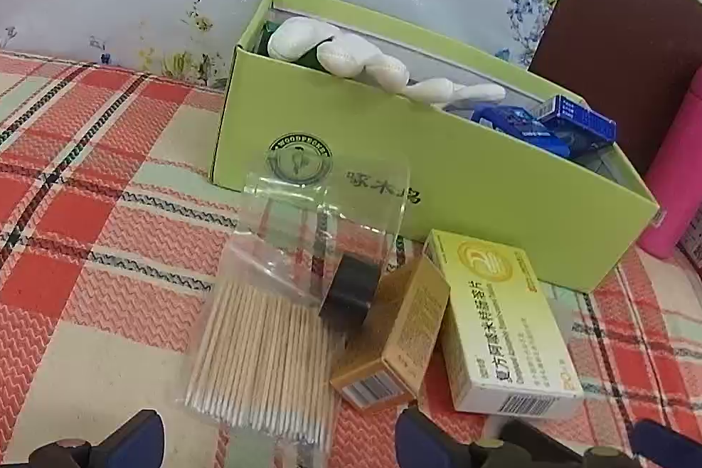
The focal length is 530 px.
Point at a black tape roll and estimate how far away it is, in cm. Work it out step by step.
Pixel: (350, 288)
Edges: (337, 329), (365, 258)
Size in pixels = √((365 − 337)² + (329 − 258)²) = 76 px
Real size ≈ 3.4 cm
Distance from the camera = focal length × real size / size in pixels = 530 × 3.4 / 76 = 23.7 cm
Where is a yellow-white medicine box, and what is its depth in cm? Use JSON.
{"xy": [504, 324], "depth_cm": 25.1}
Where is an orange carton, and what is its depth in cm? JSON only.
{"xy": [393, 338], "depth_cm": 21.1}
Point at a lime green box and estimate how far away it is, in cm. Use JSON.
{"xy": [471, 180], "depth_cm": 28.3}
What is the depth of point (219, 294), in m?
0.238
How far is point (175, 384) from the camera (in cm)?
21.2
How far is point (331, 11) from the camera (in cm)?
36.5
